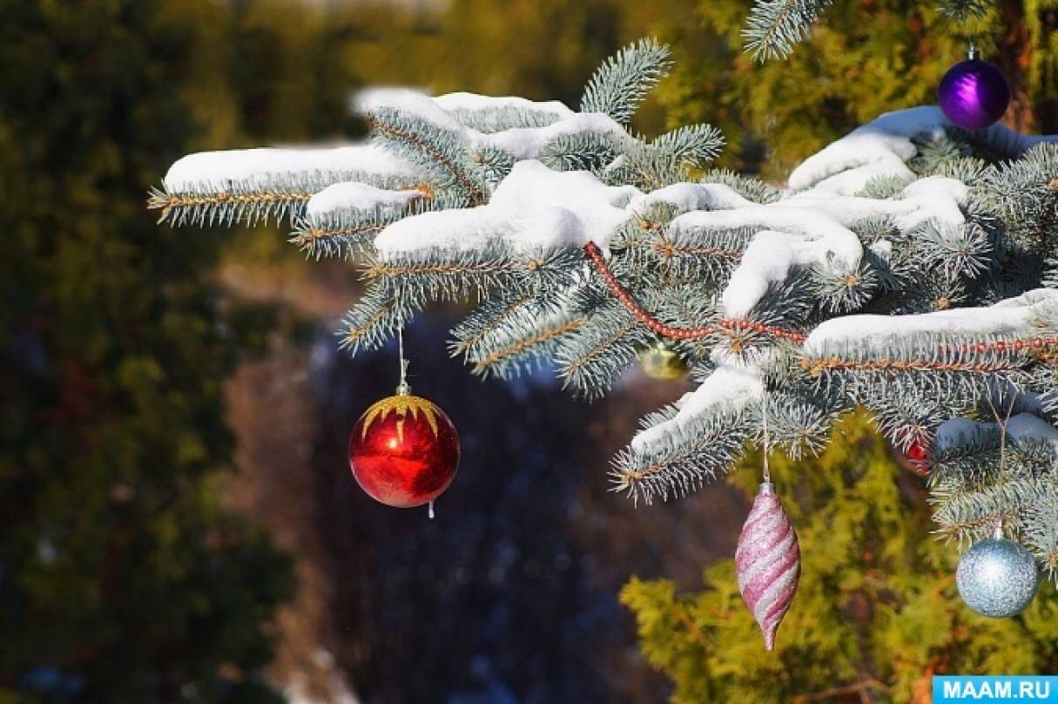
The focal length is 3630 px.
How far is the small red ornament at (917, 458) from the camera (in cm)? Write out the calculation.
Opposite edges: (919, 440), (919, 475)
Physical span ≈ 2.6 cm
Apparent span = 475 - 440 = 35 px
Depth = focal length * physical span / apparent span = 3630 * 2.6 / 35 = 269.7 cm
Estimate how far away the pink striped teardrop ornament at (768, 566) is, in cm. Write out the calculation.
Opposite edges: (766, 481), (766, 649)
Physical span ≈ 11.6 cm
Apparent span = 649 - 481 = 168 px
Depth = focal length * physical span / apparent span = 3630 * 11.6 / 168 = 250.6 cm
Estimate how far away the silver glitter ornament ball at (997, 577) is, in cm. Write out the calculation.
Opposite edges: (956, 577), (1039, 577)
Physical span ≈ 5.7 cm
Apparent span = 1039 - 956 = 83 px
Depth = focal length * physical span / apparent span = 3630 * 5.7 / 83 = 249.3 cm
